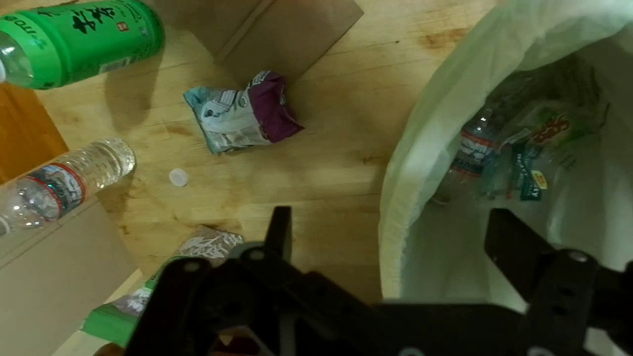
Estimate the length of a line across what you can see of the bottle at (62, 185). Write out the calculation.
Real size ≈ 6.3 cm
Edge pixels: (50, 162), (74, 208)
Apparent size = √((74 − 50)² + (208 − 162)²) = 52 px
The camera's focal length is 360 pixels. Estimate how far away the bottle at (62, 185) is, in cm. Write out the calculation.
Distance from the camera = focal length × real size ÷ apparent size = 360 × 6.3 ÷ 52 = 43.6 cm
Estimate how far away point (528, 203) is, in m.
0.35
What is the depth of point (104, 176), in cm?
49.6
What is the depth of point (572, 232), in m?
0.30
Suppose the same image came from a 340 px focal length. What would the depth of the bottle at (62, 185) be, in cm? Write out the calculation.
Distance from the camera = focal length × real size ÷ apparent size = 340 × 6.3 ÷ 52 = 41.2 cm
